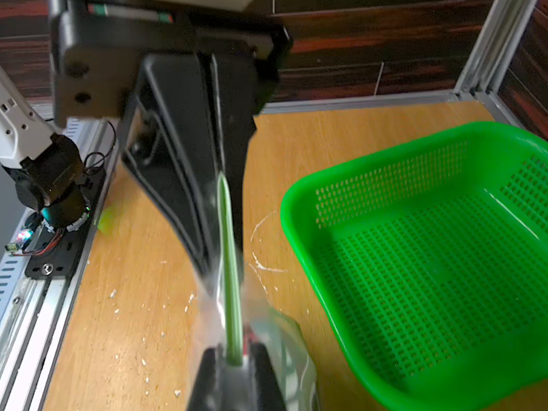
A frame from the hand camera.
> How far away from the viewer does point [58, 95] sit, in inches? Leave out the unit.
4.6
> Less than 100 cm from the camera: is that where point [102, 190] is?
yes
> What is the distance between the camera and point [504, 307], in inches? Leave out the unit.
19.0
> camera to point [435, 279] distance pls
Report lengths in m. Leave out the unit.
0.500
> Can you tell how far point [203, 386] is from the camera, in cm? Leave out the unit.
8.1
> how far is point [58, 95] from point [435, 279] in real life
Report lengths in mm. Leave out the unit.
492
